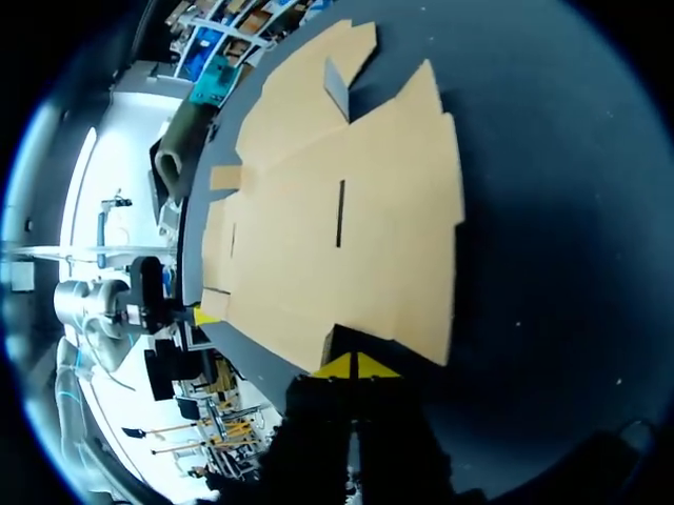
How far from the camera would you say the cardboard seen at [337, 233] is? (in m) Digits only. 0.137
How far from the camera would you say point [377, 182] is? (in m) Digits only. 0.117
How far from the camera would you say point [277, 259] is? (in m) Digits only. 0.181
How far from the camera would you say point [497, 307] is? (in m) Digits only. 0.079
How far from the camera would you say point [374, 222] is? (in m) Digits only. 0.118
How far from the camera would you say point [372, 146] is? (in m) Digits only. 0.120
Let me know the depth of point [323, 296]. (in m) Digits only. 0.143
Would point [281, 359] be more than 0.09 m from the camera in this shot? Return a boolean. true
